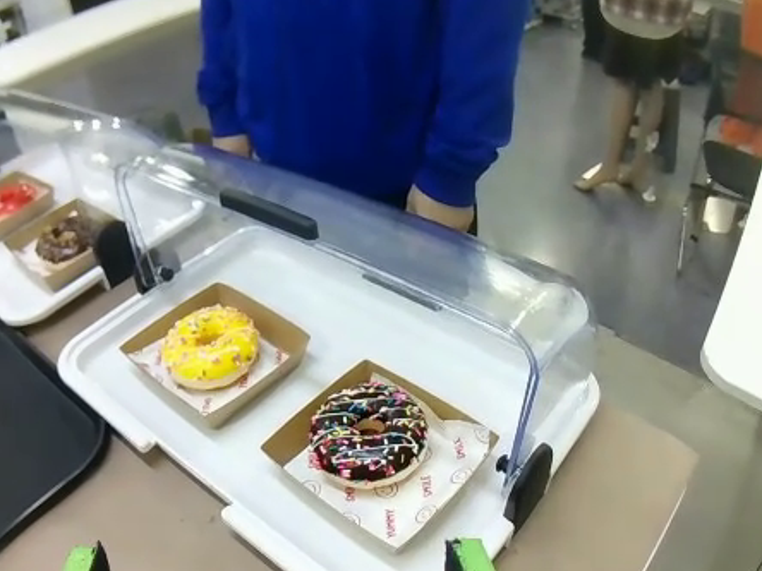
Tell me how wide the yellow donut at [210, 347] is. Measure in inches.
3.5 in wide.

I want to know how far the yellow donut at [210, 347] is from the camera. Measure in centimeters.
About 56.8 cm.

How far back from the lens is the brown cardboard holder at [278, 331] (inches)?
The camera is 23.3 in from the brown cardboard holder at [278, 331].

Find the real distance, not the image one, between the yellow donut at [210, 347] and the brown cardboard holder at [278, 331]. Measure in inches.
It's about 2.7 in.

